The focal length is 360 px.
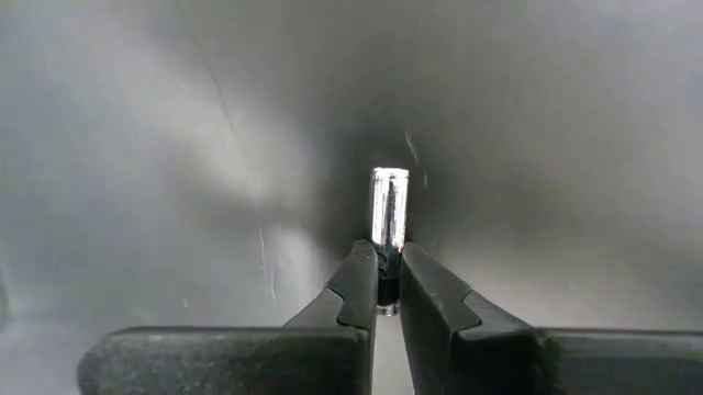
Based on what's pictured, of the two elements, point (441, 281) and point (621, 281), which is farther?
point (621, 281)

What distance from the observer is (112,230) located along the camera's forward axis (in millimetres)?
110

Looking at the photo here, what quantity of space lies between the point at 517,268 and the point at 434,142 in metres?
0.049

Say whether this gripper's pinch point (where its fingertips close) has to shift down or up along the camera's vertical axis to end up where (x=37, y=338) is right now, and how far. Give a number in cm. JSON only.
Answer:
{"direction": "down", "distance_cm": 2.6}

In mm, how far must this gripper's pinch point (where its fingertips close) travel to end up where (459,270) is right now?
24

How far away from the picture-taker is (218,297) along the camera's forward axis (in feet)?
0.376

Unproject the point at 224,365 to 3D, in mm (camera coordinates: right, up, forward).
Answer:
(-13, -16, 35)

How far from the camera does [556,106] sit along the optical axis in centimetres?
10.6

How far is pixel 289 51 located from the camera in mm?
102

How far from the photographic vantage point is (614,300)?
0.117 m

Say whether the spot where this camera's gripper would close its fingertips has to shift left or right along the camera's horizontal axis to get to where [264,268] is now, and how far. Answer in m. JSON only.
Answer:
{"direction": "left", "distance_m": 0.039}

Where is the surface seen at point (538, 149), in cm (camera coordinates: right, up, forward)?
(5.6, 1.6, 10.8)

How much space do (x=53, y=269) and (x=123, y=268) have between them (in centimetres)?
2.3

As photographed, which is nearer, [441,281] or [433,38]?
[441,281]

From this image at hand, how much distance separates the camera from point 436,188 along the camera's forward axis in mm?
109

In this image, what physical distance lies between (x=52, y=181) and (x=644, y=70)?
0.595ft

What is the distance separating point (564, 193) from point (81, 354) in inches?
6.53

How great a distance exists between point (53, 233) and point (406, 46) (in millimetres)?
123

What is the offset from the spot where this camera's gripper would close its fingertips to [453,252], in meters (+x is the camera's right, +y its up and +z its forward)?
(0.021, 0.003, 0.003)

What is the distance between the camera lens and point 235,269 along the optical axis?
0.370ft

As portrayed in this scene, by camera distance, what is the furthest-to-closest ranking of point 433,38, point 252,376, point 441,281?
point 433,38
point 441,281
point 252,376

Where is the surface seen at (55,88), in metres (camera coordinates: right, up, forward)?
(-0.088, 0.033, 0.103)

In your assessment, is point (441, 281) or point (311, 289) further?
point (311, 289)

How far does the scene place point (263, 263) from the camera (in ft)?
0.370

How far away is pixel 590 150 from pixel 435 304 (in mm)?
78

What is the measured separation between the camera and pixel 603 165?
10.9cm

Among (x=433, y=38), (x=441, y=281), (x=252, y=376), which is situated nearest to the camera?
(x=252, y=376)
